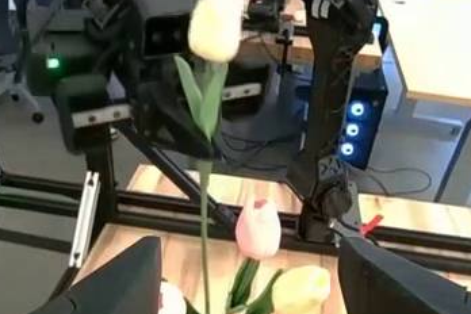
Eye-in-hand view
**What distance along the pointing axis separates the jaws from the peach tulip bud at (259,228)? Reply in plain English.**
Moving straight along its axis, the tool tip reaches the level of the peach tulip bud at (259,228) after 16.3 centimeters.

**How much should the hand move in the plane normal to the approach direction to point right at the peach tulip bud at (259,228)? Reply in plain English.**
Aligning the claw with the peach tulip bud at (259,228) in the gripper's own frame takes 1.5 centimeters to the right and 7.1 centimeters down.

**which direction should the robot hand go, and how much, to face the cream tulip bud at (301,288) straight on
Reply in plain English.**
Lining up the fingers on the cream tulip bud at (301,288) means moving them 4.1 centimeters to the right and 10.4 centimeters down.

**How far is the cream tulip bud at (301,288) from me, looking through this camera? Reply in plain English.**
In this image, the depth of the cream tulip bud at (301,288) is roughly 27.9 centimeters.

